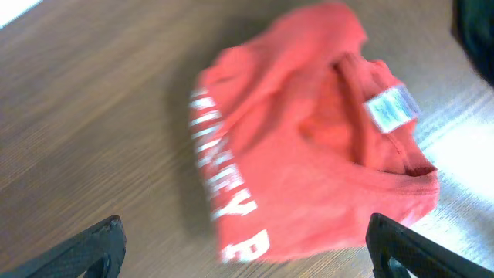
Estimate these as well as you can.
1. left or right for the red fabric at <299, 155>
Right.
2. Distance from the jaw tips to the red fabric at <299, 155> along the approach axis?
12.8 cm.
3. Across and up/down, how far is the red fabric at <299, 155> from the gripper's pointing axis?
4.7 cm to the right, then 4.2 cm down.
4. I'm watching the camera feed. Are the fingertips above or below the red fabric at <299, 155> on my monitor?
Below.
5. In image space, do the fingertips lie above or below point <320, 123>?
Below.
